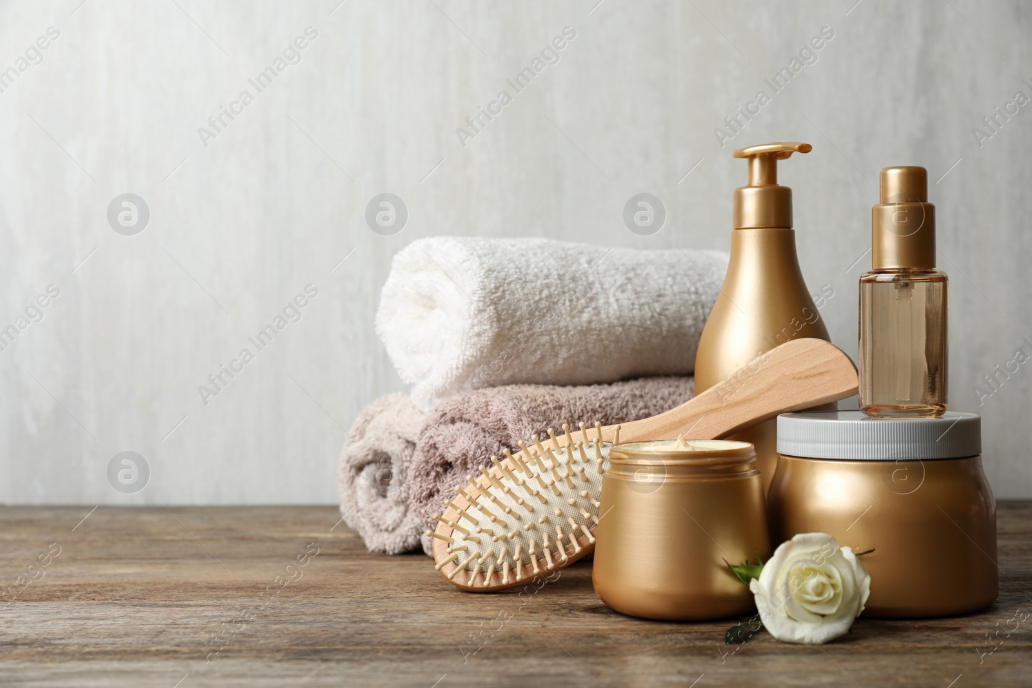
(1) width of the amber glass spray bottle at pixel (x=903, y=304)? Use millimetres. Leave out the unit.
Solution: 42
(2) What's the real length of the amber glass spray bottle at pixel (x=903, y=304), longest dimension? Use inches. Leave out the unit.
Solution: 4.7
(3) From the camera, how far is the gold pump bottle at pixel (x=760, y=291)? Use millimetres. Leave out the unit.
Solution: 674
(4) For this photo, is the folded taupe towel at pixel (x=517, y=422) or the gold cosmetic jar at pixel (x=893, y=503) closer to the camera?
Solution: gold cosmetic jar
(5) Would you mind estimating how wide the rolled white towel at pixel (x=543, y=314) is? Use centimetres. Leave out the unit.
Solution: 8.5
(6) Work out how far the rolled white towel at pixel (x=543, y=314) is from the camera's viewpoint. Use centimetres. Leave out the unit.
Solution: 73.5
